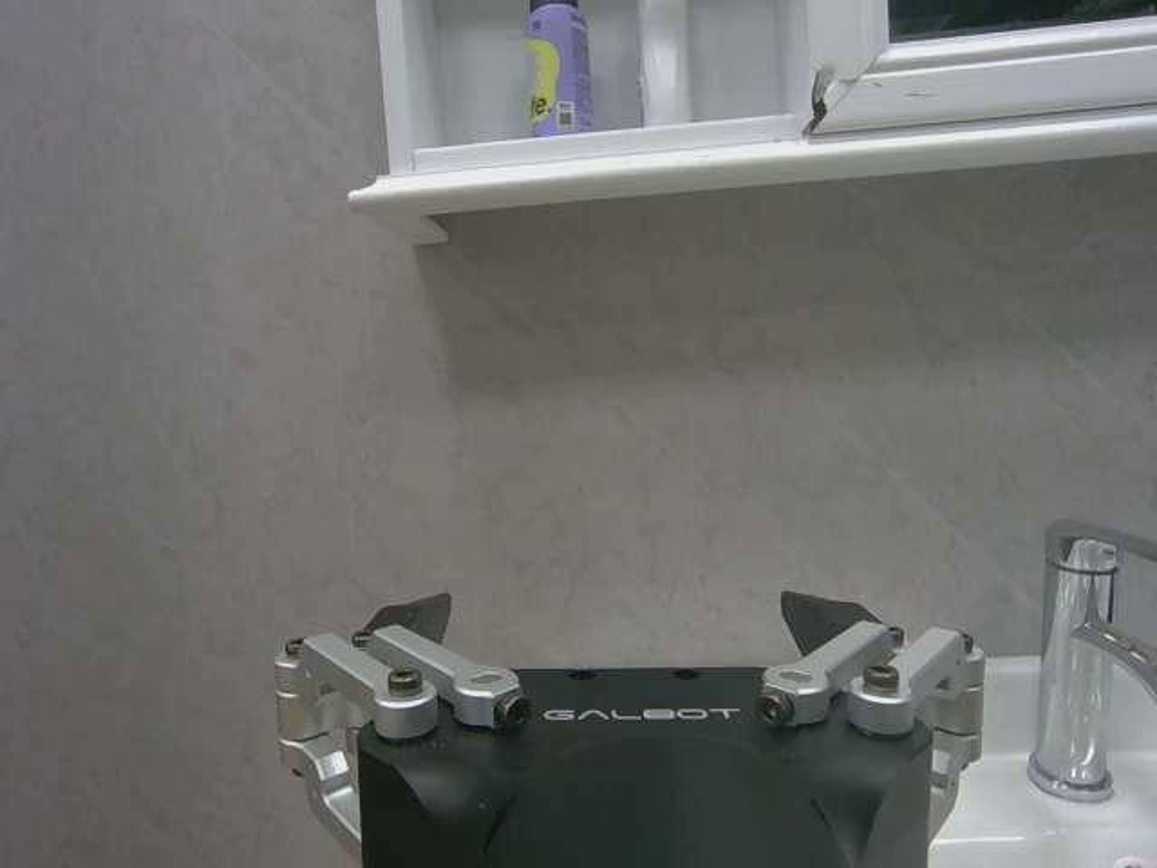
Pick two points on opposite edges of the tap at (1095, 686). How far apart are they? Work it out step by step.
Real span ≈ 19.6 cm
Edge pixels: (1087, 802), (1108, 528)
Span in pixels = √((1108 - 1087)² + (802 - 528)²) = 275 px
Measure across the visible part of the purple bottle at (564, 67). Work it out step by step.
Real span ≈ 3.7 cm
Edge pixels: (533, 69), (587, 66)
Span in pixels = √((587 - 533)² + (69 - 66)²) = 54 px
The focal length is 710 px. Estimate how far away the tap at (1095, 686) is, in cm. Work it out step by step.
Depth = focal length × real span / span in pixels = 710 × 19.6 / 275 = 50.6 cm
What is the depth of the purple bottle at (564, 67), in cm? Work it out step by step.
Depth = focal length × real span / span in pixels = 710 × 3.7 / 54 = 48.6 cm
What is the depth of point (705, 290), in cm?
56.5
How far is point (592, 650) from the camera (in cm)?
60.0
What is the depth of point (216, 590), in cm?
62.5
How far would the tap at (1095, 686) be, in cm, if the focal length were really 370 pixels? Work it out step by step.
Depth = focal length × real span / span in pixels = 370 × 19.6 / 275 = 26.4 cm
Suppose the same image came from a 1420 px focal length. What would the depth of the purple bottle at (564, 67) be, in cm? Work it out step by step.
Depth = focal length × real span / span in pixels = 1420 × 3.7 / 54 = 97.3 cm
